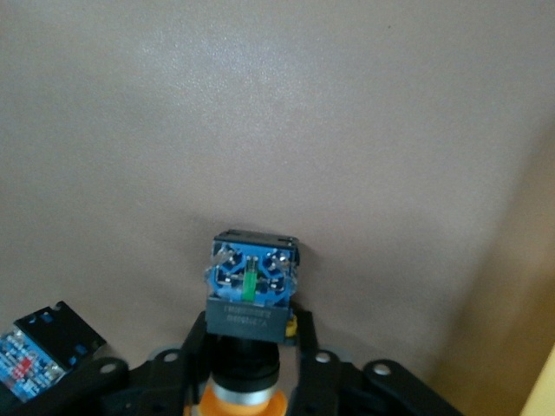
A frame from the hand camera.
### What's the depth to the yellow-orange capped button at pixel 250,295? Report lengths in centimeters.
13.0 centimeters

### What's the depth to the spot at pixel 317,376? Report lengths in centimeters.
10.6 centimeters

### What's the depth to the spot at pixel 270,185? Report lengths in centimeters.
15.2 centimeters

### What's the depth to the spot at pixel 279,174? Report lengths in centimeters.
15.1 centimeters

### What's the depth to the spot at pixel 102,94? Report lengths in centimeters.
15.6 centimeters

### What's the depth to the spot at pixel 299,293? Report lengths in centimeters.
15.5 centimeters

